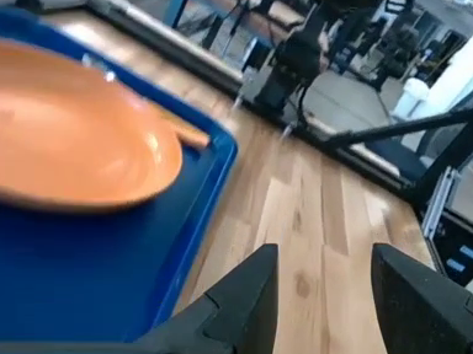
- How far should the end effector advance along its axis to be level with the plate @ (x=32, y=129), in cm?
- 28.5 centimeters
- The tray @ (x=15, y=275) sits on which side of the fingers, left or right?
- Left
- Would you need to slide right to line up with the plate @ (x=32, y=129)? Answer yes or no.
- No
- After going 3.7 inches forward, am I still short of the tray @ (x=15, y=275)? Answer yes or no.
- Yes
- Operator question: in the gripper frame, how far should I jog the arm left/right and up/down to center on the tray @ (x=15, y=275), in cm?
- 20.3 centimeters to the left, 9.1 centimeters down
